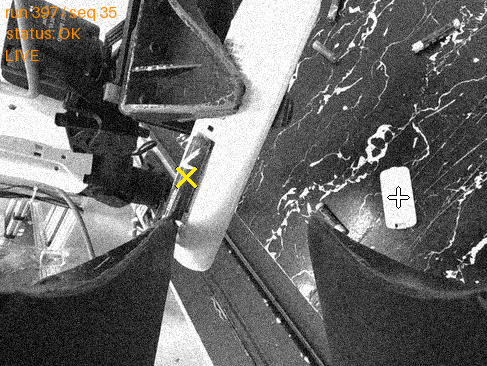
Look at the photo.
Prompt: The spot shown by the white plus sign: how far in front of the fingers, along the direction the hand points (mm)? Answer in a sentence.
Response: The axial distance from the jaws to the spot shown by the white plus sign is 96 millimetres.

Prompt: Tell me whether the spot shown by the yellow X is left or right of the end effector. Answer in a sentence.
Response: To bring the tool in line with the spot shown by the yellow X, nudge it left.

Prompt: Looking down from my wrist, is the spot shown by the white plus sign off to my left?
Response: no

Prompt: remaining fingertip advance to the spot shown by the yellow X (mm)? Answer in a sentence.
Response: The remaining forward travel before the fingers are even with the spot shown by the yellow X is 15 millimetres.

